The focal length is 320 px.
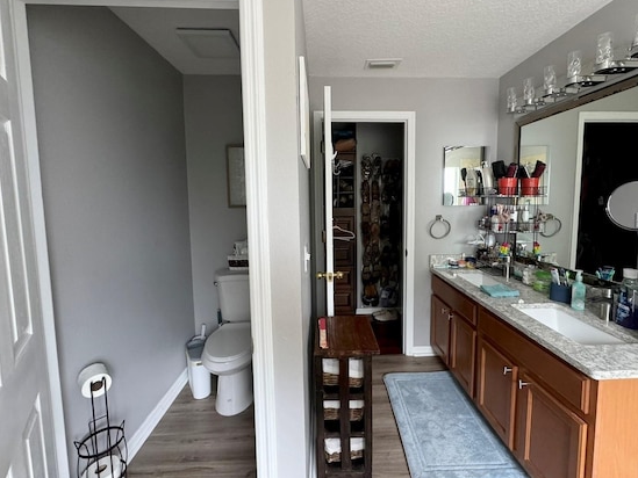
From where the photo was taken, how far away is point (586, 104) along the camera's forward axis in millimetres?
1675

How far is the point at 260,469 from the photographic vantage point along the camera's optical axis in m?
1.17

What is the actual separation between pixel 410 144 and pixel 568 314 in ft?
5.22

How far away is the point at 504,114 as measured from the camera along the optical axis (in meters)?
2.41

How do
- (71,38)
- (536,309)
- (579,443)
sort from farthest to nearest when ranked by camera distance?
(536,309)
(71,38)
(579,443)

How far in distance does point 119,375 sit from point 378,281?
2.79 meters

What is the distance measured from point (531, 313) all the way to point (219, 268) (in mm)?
2149

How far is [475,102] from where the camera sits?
2.50m

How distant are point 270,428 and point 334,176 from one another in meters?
2.68

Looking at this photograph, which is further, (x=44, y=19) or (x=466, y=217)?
(x=466, y=217)

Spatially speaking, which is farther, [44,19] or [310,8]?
[310,8]

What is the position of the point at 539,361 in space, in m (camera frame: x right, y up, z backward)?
(0.96, -0.53, -1.36)

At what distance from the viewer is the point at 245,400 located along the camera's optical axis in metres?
2.21

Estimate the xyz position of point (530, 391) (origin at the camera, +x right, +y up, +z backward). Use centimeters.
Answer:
(97, -69, -143)

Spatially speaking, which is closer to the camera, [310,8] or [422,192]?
[310,8]

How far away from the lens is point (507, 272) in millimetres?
2228

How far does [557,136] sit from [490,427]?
186 cm

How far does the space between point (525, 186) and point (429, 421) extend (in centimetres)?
168

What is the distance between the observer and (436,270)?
2.55 meters

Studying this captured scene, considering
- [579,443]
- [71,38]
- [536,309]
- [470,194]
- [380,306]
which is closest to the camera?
[579,443]

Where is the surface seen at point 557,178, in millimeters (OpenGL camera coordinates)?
(1501, 387, -1897)

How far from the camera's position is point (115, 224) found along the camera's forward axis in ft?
5.53

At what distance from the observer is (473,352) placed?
1.97 meters
